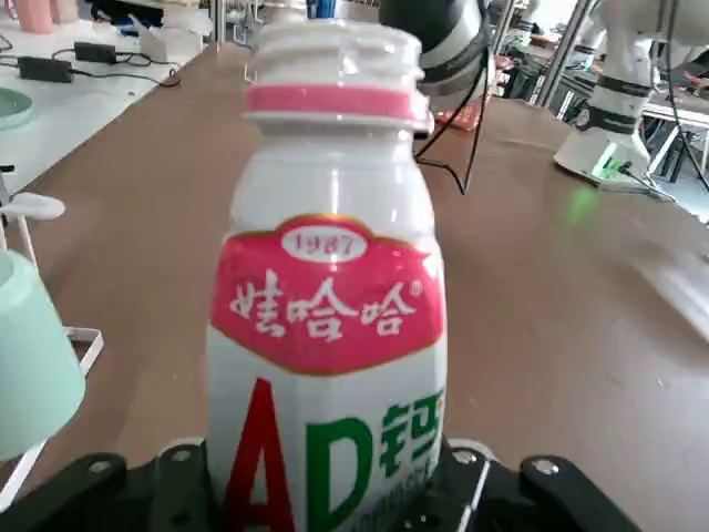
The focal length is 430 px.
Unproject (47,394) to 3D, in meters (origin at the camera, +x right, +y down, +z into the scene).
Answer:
(-0.150, 0.059, 0.207)

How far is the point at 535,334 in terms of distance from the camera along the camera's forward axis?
0.48 metres

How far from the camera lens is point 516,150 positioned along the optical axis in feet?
3.48

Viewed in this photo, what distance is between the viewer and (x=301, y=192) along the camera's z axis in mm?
80

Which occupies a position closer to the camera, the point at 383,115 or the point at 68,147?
the point at 383,115

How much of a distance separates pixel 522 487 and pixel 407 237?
2.60 inches

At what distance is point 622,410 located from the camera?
41.3cm

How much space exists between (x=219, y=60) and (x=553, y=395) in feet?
4.08

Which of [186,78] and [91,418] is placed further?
[186,78]

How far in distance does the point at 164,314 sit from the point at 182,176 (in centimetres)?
29.4

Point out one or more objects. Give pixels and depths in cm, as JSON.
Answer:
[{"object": "bottle", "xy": [327, 288], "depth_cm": 7.7}]

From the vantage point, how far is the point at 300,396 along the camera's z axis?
0.260ft

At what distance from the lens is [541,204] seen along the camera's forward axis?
804mm

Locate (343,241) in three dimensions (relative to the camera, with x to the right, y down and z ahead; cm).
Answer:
(-0.2, -0.6, 7.9)

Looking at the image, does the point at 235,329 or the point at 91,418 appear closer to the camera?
the point at 235,329

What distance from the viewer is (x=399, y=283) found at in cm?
8.2

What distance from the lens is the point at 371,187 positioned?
0.271 ft
